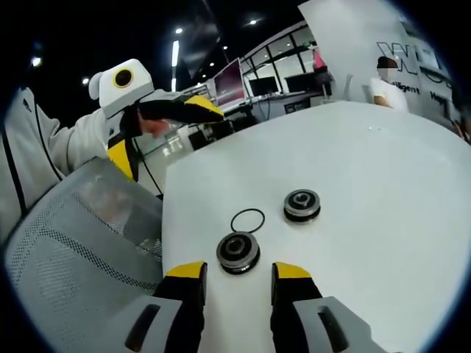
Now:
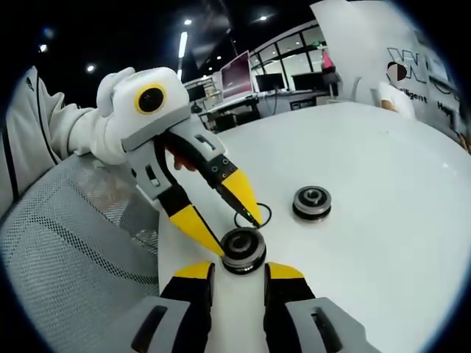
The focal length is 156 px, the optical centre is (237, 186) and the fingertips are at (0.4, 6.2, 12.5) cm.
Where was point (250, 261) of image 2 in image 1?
[246, 262]
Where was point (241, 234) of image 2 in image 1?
[236, 238]
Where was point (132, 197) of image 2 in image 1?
[133, 208]
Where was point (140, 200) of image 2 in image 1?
[142, 211]
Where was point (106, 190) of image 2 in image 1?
[108, 202]
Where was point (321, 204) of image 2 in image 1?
[310, 206]
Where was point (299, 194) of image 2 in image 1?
[288, 198]
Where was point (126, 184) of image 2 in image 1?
[127, 195]
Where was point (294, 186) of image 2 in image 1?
[285, 189]
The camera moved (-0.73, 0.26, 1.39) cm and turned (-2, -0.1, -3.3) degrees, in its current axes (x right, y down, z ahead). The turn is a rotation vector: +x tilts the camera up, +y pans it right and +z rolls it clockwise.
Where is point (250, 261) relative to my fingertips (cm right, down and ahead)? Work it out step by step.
In image 1: (246, 262)
Lens distortion: small
Without the rotation = (246, 262) rotated by (2, 0.1, 3.3) degrees = (242, 256)
Parallax in x = 242 - 250 = -8 px, too small to triangulate
Estimated depth ≈ 11.3 cm
Right of the camera ≈ 1.1 cm
Down from the camera ≈ 5.9 cm
Offset = (right, down, depth) - fingertips = (1.1, 5.9, 11.3) - (0.4, 6.2, 12.5) = (0.7, -0.3, -1.2) cm
Is that point where the fingertips would close? yes
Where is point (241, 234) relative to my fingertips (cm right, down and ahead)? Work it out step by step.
In image 1: (236, 238)
Lens distortion: small
Without the rotation = (236, 238) rotated by (2, 0.1, 3.3) degrees = (233, 232)
Parallax in x = 233 - 241 = -8 px, too small to triangulate
Estimated depth ≈ 13.6 cm
Right of the camera ≈ 0.4 cm
Down from the camera ≈ 4.4 cm
Offset = (right, down, depth) - fingertips = (0.4, 4.4, 13.6) - (0.4, 6.2, 12.5) = (0.0, -1.8, 1.1) cm
Is that point where the fingertips would close? maybe
